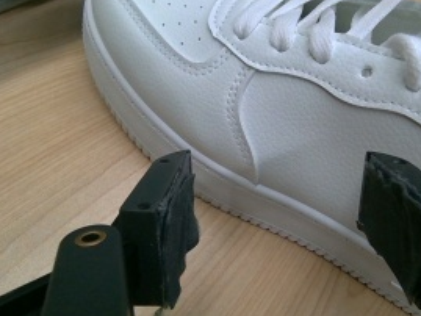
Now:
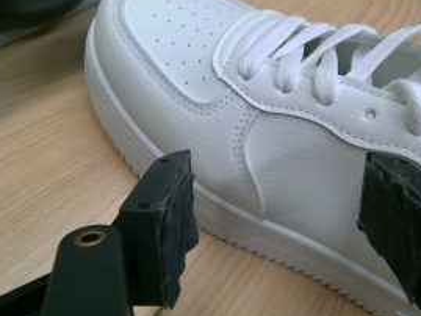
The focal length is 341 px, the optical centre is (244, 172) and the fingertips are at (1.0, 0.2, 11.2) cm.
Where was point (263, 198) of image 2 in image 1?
[256, 160]
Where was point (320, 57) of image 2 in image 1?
[318, 16]
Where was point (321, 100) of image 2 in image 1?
[317, 58]
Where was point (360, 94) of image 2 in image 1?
[357, 51]
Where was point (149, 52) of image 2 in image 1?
[145, 12]
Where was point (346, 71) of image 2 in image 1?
[345, 30]
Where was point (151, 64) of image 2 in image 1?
[146, 25]
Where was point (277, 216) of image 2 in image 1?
[271, 180]
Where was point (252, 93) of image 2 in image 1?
[248, 52]
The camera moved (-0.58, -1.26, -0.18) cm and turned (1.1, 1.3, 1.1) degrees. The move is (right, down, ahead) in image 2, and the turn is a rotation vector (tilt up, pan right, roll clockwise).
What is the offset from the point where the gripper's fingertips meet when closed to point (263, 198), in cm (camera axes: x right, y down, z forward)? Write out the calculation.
In image 1: (256, 160)
Lens distortion: small
Corrected for the turn = (256, 160) rotated by (-1.1, -1.3, -1.1) degrees = (248, 166)
Parallax in y = 166 - 198 = -32 px
Pixels from centre = 166 - 172 = -6 px
Depth = (focal length · move down - pixels from centre · move ahead) / parallax = (341 · (-1.26) - (-6) · (-0.18)) / (-32) = (-429.66 - 1.08) / (-32) = -430.74 / (-32) = 13.5 cm
Right of the camera = (x - centre x) · depth / focal length = (263 - 244) · 13.5 / 341 = 0.8 cm
Down from the camera = (y - centre y) · depth / focal length = (198 - 172) · 13.5 / 341 = 1.0 cm
From the fingertips = (right, down, depth) - fingertips = (0.8, 1.0, 13.5) - (1.0, 0.2, 11.2) = (-0.2, 0.8, 2.3) cm
Would the fingertips close on that exact spot? no
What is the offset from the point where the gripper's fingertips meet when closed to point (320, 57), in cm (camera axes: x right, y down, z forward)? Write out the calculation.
In image 1: (318, 16)
Lens distortion: small
Corrected for the turn = (318, 16) rotated by (-1.1, -1.3, -1.1) degrees = (306, 23)
Parallax in y = 23 - 57 = -34 px
Pixels from centre = 23 - 172 = -149 px
Depth = (focal length · move down - pixels from centre · move ahead) / parallax = (341 · (-1.26) - (-149) · (-0.18)) / (-34) = (-429.66 - 26.82) / (-34) = -456.48 / (-34) = 13.4 cm
Right of the camera = (x - centre x) · depth / focal length = (320 - 244) · 13.4 / 341 = 3.0 cm
Down from the camera = (y - centre y) · depth / focal length = (57 - 172) · 13.4 / 341 = -4.5 cm
From the fingertips = (right, down, depth) - fingertips = (3.0, -4.5, 13.4) - (1.0, 0.2, 11.2) = (2.0, -4.7, 2.2) cm
Would the fingertips close on that exact spot? no
